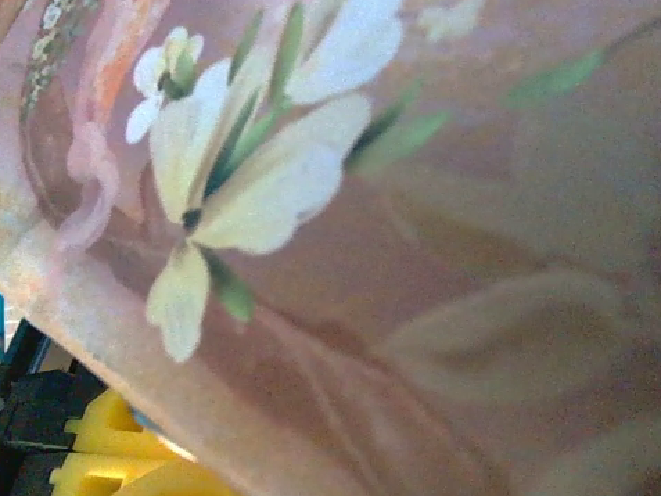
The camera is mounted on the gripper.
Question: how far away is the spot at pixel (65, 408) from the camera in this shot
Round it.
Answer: It's 13 cm away.

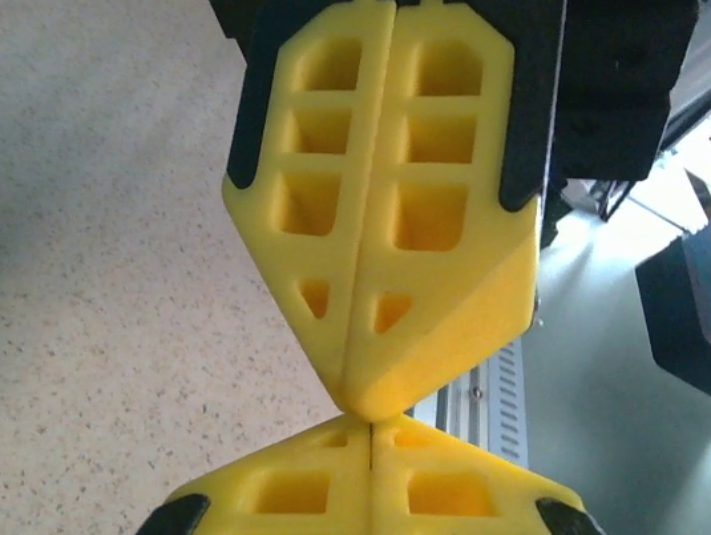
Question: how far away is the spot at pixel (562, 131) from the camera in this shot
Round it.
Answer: It's 12 cm away.

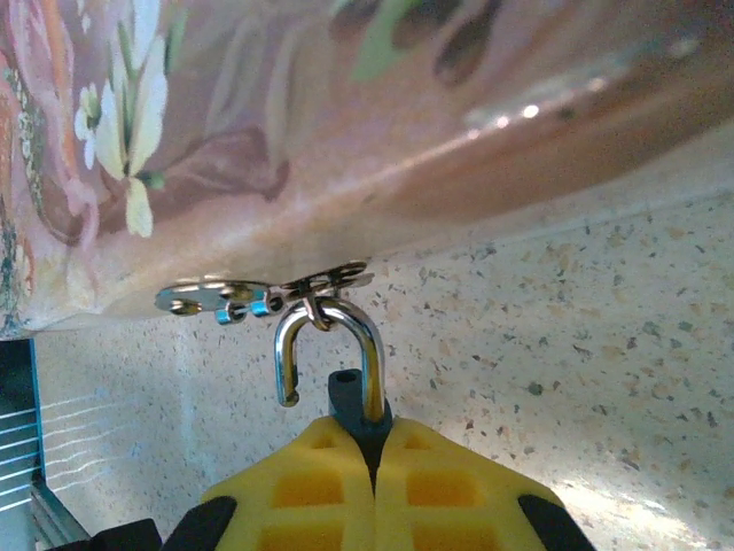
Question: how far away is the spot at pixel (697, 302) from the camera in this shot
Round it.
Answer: It's 9 cm away.

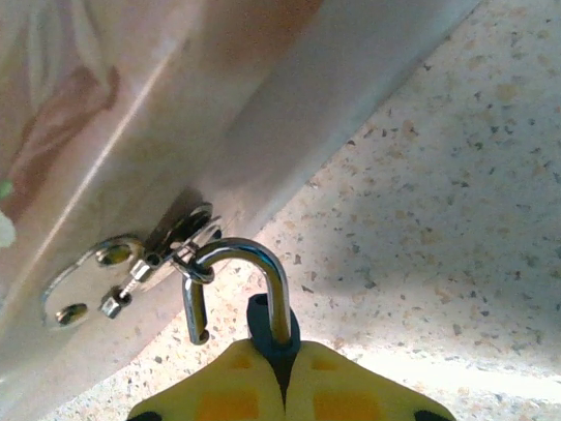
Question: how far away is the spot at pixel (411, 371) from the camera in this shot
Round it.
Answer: It's 12 cm away.

